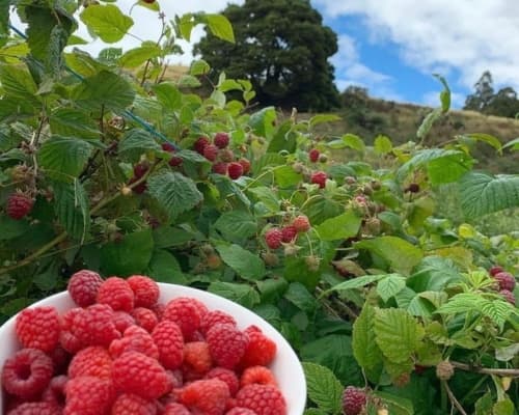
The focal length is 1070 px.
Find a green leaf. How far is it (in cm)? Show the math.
Pixel: (393, 252)
Edges: (358, 242), (419, 260)
Size in pixels = √((419 − 358)² + (260 − 242)²) = 64 px
Physical size ≈ 6.6 cm
Depth = focal length × physical size ÷ size in pixels = 1070 × 6.6 ÷ 64 = 110.3 cm
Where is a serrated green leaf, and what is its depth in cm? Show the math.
Pixel: (397, 334)
Edges: (386, 308), (408, 360)
Size in pixels = √((408 − 386)² + (360 − 308)²) = 56 px
Physical size ≈ 5.0 cm
Depth = focal length × physical size ÷ size in pixels = 1070 × 5.0 ÷ 56 = 95.5 cm
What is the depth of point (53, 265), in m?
1.08
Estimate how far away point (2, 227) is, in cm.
101.8
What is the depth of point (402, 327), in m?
0.95
